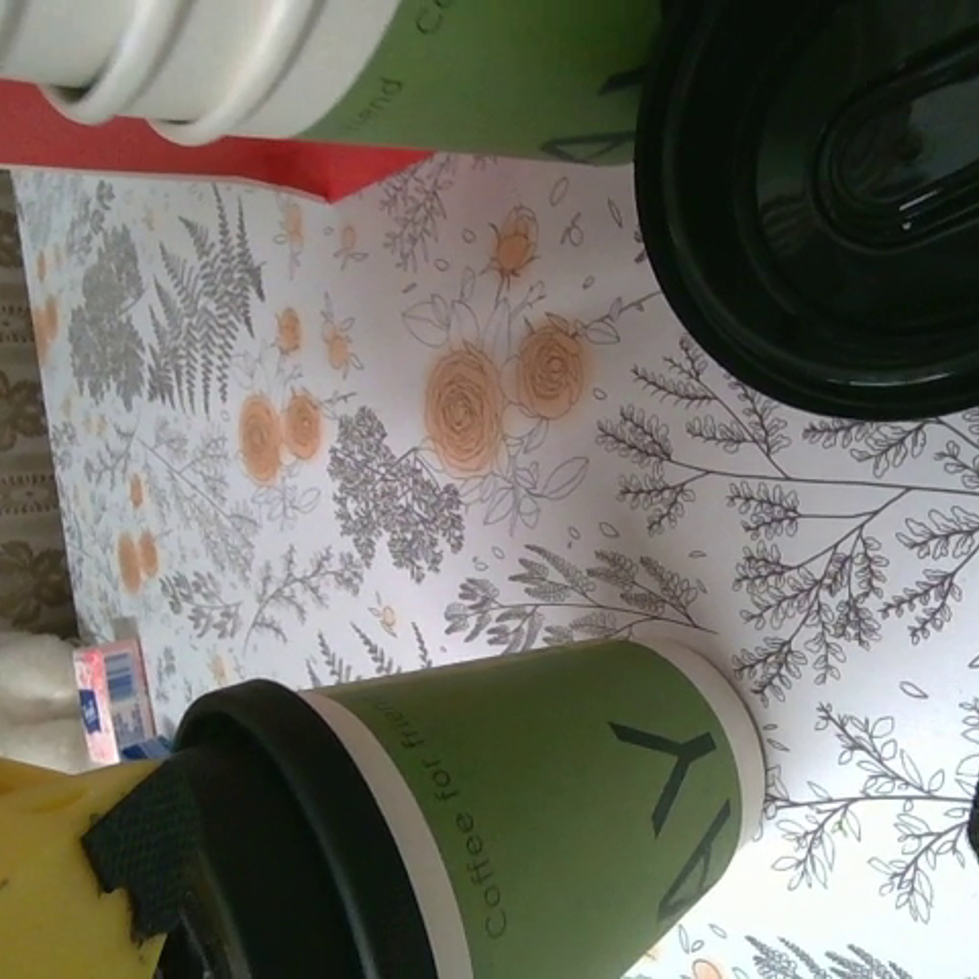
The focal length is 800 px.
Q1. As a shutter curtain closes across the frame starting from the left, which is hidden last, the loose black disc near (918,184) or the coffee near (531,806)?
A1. the loose black disc

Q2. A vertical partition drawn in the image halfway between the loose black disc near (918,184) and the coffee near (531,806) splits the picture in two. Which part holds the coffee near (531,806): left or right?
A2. left

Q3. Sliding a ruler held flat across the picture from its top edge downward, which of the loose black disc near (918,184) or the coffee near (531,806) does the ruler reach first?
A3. the loose black disc

